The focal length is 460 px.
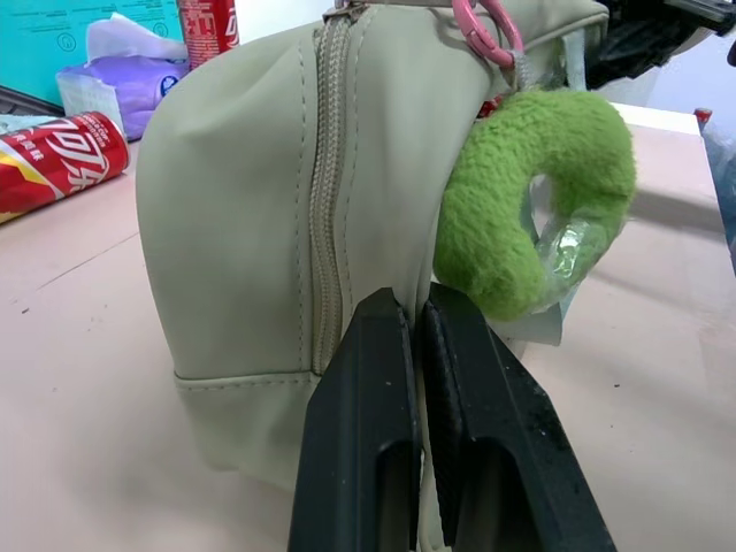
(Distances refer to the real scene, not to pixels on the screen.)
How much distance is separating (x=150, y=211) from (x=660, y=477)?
0.216 meters

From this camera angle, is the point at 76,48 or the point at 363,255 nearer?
the point at 363,255

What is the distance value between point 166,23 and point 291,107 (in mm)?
573

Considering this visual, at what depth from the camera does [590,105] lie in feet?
0.342

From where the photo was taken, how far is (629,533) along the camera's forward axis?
0.554 feet

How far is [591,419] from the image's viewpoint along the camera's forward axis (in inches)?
8.28

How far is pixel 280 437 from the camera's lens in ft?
0.443

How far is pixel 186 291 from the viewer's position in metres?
0.123

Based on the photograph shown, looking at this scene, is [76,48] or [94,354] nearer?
[94,354]

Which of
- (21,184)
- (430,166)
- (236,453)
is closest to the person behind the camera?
(430,166)

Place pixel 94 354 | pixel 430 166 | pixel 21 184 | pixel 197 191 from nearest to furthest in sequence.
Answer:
pixel 430 166 → pixel 197 191 → pixel 94 354 → pixel 21 184

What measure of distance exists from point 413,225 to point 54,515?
17.7 cm

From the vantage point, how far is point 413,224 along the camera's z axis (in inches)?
3.54

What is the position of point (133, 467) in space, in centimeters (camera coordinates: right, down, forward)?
(-9.6, 7.7, 18.2)

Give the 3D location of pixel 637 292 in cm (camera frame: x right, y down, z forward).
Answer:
(17.1, 1.0, 29.1)

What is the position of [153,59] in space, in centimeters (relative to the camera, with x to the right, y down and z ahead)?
(-22.8, -22.9, 47.0)

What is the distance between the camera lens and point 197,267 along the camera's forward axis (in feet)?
0.390

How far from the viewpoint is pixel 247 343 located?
0.125 meters

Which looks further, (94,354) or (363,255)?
(94,354)

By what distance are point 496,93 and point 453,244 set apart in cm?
3.9

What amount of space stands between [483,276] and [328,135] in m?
0.045

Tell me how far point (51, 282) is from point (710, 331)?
1.304 ft

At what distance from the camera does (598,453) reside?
0.643ft
